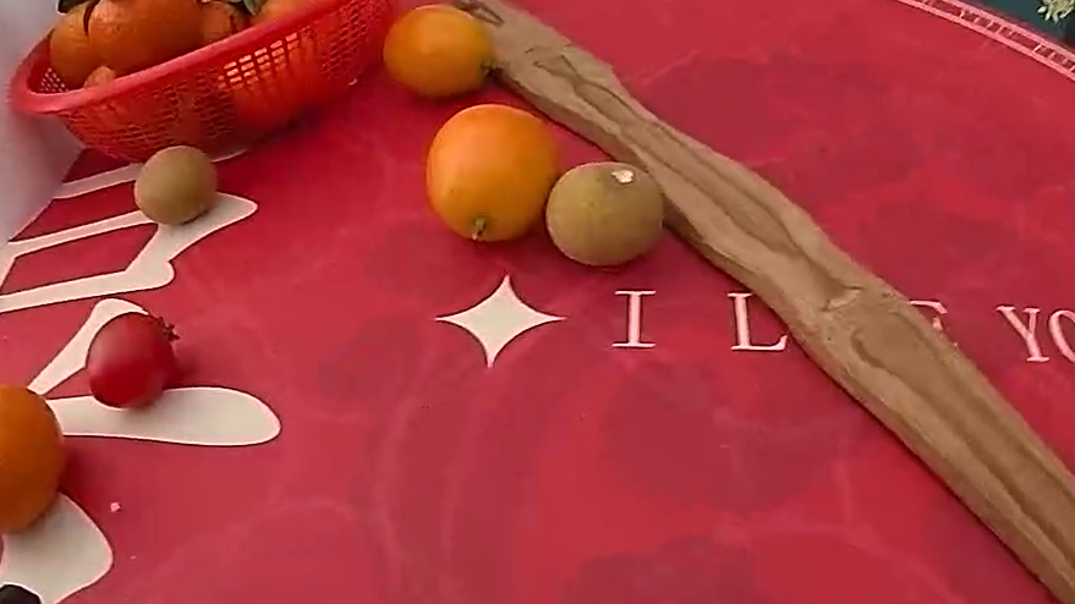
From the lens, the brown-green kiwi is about one hundred sixty-eight millimetres away.
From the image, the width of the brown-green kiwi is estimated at twenty-eight millimetres.
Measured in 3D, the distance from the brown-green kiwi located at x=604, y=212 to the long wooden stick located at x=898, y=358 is seventy-three millimetres.
